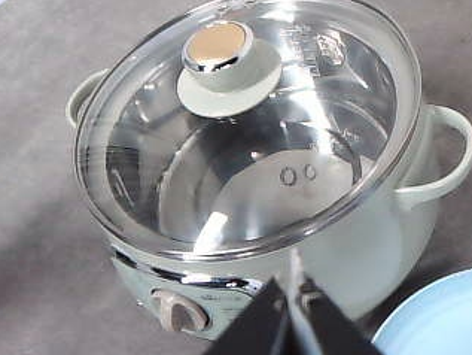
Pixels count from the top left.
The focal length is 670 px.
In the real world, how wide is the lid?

23.4 centimeters

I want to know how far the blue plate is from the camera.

44.8 centimeters

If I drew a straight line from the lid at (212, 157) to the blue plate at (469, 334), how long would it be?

23.8 centimeters

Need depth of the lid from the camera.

54.4 centimeters

